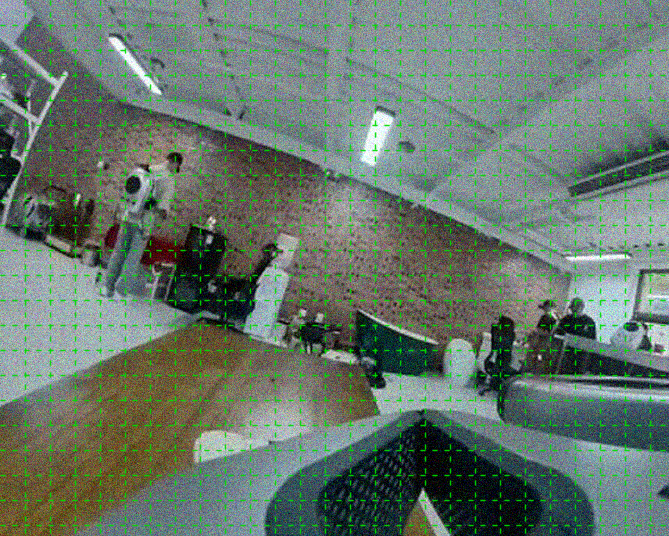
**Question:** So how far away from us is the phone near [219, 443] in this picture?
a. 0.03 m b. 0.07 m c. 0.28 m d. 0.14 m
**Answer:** c. 0.28 m

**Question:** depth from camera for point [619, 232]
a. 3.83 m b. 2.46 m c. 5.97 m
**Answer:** b. 2.46 m

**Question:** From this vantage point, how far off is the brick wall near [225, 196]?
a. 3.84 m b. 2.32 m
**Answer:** a. 3.84 m

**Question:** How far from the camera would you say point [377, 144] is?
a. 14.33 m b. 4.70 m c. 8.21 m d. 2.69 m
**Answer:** d. 2.69 m

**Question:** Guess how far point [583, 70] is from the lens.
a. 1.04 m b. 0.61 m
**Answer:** a. 1.04 m

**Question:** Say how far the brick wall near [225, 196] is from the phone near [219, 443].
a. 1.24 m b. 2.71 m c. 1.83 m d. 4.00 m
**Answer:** d. 4.00 m

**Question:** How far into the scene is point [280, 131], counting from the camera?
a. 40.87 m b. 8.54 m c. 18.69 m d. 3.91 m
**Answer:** d. 3.91 m

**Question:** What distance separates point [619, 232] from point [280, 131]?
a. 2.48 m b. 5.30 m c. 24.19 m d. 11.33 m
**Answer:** b. 5.30 m

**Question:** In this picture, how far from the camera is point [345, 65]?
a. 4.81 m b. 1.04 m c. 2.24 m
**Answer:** c. 2.24 m

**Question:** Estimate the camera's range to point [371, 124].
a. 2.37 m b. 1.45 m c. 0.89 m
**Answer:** a. 2.37 m

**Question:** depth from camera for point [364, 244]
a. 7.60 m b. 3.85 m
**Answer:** b. 3.85 m

